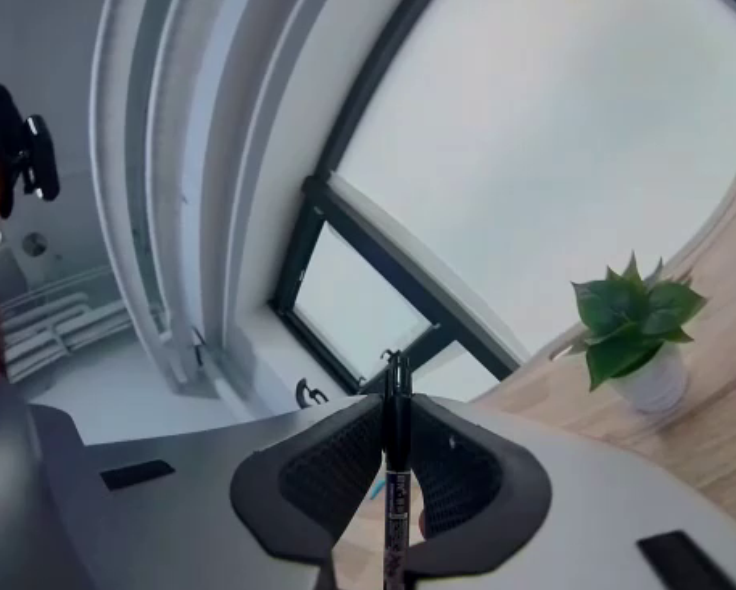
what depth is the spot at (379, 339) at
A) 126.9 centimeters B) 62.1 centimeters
A)

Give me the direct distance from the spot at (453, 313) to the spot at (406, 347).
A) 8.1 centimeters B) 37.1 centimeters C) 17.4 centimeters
B)

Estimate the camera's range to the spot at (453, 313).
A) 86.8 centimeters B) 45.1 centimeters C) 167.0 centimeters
A)

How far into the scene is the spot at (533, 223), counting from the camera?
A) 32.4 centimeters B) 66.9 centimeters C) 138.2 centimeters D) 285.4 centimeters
B)

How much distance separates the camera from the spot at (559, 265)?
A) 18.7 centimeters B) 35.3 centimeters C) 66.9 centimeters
C)

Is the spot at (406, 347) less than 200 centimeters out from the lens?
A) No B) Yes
B)

